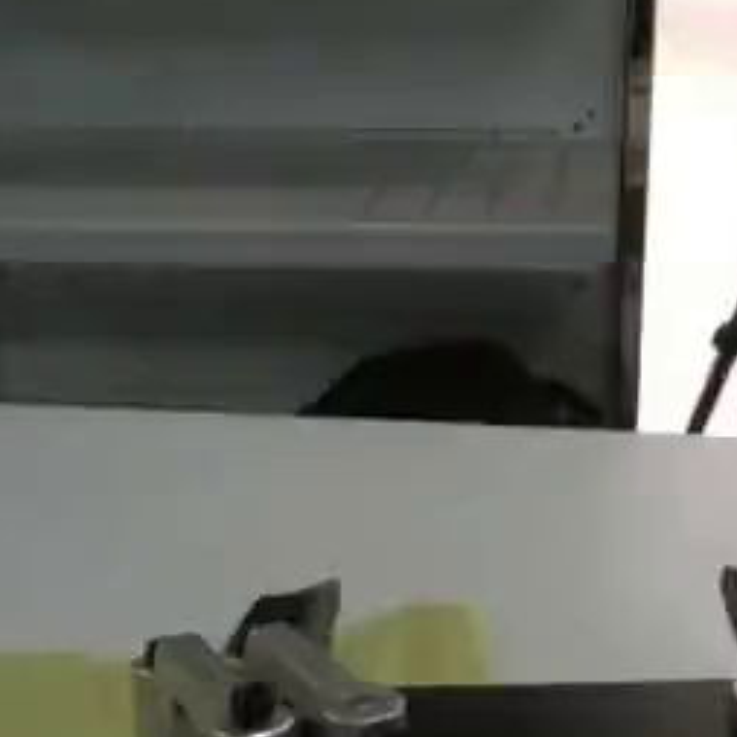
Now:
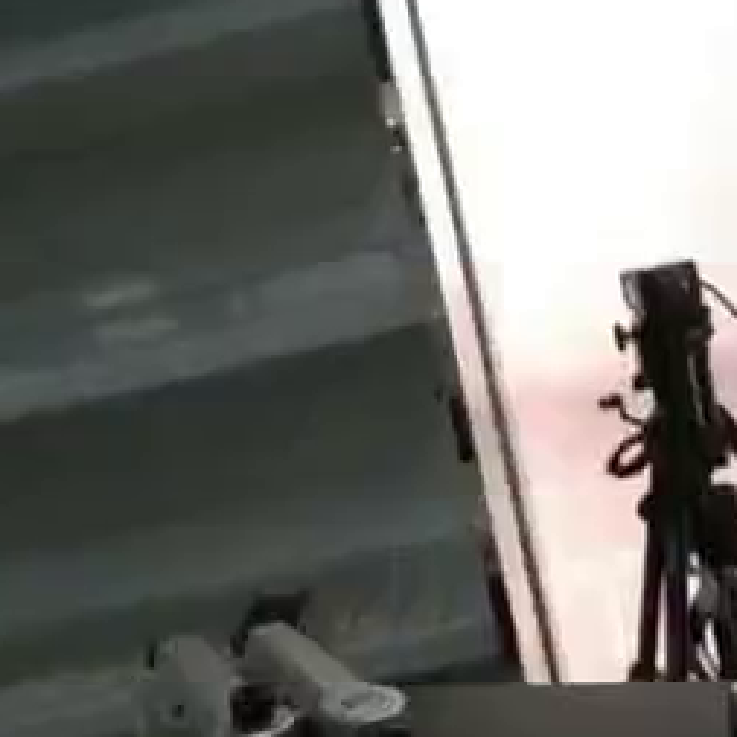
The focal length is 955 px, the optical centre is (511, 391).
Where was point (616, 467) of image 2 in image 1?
out of view
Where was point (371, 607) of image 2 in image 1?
[459, 187]
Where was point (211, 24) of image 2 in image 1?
out of view
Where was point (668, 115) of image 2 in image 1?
out of view
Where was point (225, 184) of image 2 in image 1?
out of view
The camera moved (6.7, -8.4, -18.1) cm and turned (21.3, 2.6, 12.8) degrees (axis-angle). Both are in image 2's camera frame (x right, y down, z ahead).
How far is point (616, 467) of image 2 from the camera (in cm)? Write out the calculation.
Match in image 1: out of view, so can't triangulate
Estimated depth ≈ 133.3 cm
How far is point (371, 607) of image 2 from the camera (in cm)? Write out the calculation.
Match in image 1: (459, 187)
Lens distortion: small
With the camera's turn undone = (459, 187) rotated by (-21.3, -2.6, -12.8) degrees = (412, 565)
Shift in y = 565 − 607 = -42 px
Pixels from centre = 565 − 391 = 174 px
Depth = (focal length × move down − pixels from centre × move ahead) ÷ shift = (955 × (-8.4) − 174 × (-18.1)) ÷ (-42) = (-8022 − (-3149.4)) ÷ (-42) = -4872.6 ÷ (-42) = 116.0 cm
